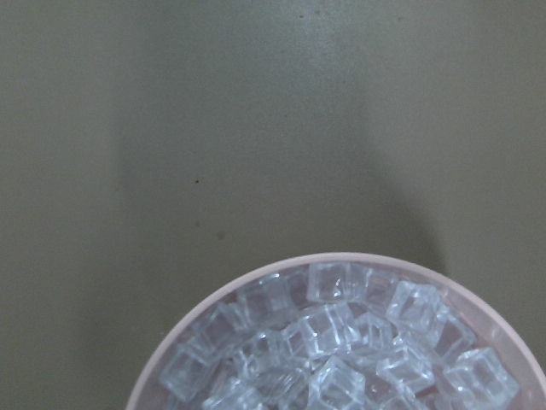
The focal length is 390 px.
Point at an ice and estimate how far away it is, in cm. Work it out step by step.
Pixel: (336, 386)
Opposite edges: (310, 383), (364, 383)
Span in pixels = 364 - 310 = 54 px
Real span ≈ 3.0 cm
Depth = focal length · real span / span in pixels = 390 · 3.0 / 54 = 21.7 cm
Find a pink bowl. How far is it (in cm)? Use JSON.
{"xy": [148, 396], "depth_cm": 20.9}
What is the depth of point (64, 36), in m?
0.266
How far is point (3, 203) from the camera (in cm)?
27.0
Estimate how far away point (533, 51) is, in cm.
26.4
